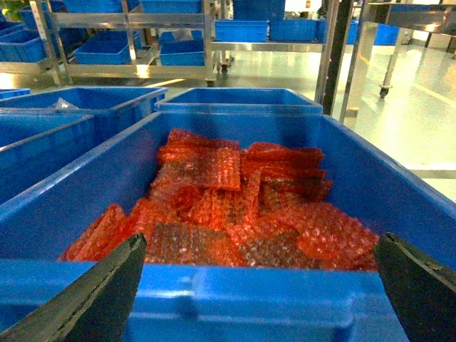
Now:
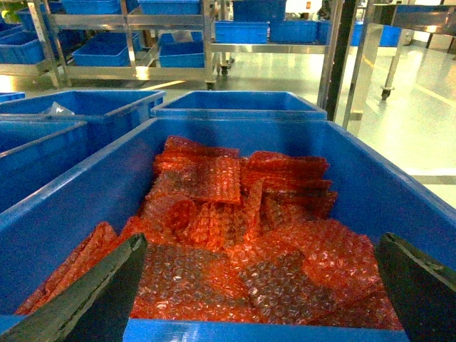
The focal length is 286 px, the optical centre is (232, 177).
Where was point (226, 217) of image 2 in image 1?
[227, 202]
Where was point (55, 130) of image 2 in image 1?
[65, 122]
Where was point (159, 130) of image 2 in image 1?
[163, 123]
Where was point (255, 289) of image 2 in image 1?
[253, 261]
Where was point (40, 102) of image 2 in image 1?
[46, 97]
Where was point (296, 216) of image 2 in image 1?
[293, 202]
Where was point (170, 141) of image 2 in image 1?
[173, 133]
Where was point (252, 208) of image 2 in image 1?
[251, 194]
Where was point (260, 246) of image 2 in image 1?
[258, 225]
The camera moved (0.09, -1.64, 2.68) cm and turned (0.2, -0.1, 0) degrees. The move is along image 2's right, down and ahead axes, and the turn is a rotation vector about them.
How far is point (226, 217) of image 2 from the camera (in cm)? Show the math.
In image 1: (227, 202)
Lens distortion: small
With the camera's turn undone = (227, 202) rotated by (-0.2, 0.1, 0) degrees = (227, 203)
Parallax in y = 203 - 217 = -14 px
Pixels from centre = 203 - 177 = 26 px
Depth = (focal length · move down - pixels from centre · move ahead) / parallax = (286 · (-1.64) - 26 · 2.68) / (-14) = (-469.04 - 69.68) / (-14) = -538.72 / (-14) = 38.5 cm
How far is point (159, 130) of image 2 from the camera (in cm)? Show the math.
In image 1: (163, 123)
Lens distortion: small
With the camera's turn undone = (163, 123) rotated by (-0.2, 0.1, 0) degrees = (164, 124)
Parallax in y = 124 - 130 = -6 px, too small to triangulate
Estimated depth ≈ 54.9 cm
